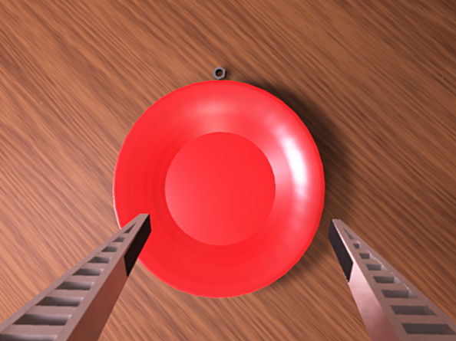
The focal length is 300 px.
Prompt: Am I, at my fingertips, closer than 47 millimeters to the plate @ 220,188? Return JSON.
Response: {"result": false}

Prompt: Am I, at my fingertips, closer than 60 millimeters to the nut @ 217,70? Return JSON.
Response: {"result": false}

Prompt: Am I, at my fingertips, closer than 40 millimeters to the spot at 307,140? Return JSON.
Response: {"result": false}

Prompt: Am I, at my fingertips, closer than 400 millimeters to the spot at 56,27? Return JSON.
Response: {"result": true}

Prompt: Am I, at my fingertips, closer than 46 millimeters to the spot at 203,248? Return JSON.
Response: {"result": false}

